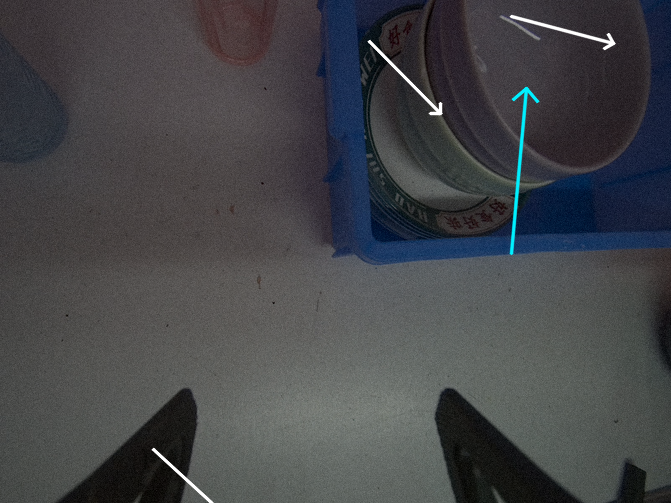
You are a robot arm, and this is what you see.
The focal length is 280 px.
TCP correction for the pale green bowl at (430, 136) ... right by 0.08 metres, up by 0.06 metres
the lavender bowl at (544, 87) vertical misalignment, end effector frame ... up by 0.09 metres
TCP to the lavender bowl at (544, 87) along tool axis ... 0.19 metres
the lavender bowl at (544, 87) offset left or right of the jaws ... right by 0.18 metres
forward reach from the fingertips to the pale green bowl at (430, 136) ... 0.14 metres
